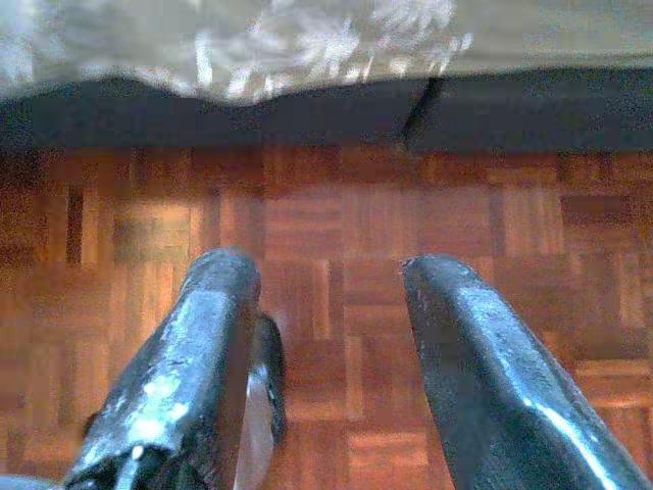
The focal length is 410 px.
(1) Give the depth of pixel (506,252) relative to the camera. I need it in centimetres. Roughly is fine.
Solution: 70 cm
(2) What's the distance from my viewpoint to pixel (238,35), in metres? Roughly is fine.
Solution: 0.38 m
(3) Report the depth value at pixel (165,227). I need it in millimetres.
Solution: 698 mm
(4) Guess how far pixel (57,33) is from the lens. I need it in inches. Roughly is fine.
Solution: 15 in
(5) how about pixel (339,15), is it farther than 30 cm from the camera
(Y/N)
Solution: Y
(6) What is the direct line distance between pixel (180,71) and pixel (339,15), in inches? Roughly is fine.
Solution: 7 in
